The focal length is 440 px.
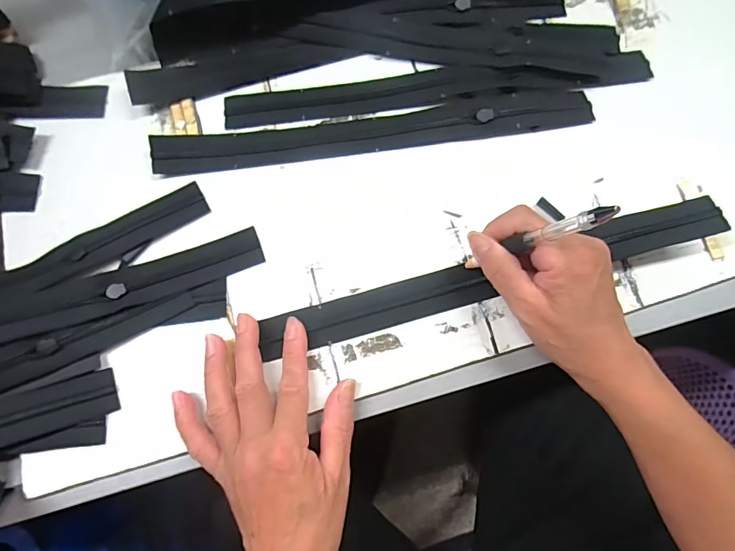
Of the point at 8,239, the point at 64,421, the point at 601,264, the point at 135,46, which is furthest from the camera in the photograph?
the point at 135,46

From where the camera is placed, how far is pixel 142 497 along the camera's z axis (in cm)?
61.5

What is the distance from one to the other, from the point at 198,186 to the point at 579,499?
16.84 inches

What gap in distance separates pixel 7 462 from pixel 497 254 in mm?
363

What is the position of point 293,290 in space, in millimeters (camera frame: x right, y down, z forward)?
(-55, 11, 330)

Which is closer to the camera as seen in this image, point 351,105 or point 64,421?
point 64,421

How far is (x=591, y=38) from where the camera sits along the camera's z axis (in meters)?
0.38

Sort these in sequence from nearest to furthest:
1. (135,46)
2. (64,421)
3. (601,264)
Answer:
(601,264) → (64,421) → (135,46)

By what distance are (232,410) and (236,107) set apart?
0.24 meters

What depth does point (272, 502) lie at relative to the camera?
267 mm

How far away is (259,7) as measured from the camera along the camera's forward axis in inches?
14.48

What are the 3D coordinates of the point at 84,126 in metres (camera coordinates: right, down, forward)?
(-0.229, -0.121, 0.360)

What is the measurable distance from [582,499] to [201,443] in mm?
335

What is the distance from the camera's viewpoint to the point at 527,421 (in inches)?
17.08

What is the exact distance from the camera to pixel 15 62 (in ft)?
1.22

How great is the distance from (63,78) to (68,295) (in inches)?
8.10

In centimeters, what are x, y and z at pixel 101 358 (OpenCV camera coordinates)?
(-18.7, 5.8, 31.3)

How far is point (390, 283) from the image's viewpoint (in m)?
0.33

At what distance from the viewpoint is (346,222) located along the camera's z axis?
34.6 cm

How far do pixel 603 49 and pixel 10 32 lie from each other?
1.663 ft

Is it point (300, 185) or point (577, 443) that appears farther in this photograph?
point (577, 443)

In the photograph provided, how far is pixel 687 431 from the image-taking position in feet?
0.89

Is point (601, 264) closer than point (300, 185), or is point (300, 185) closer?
point (601, 264)
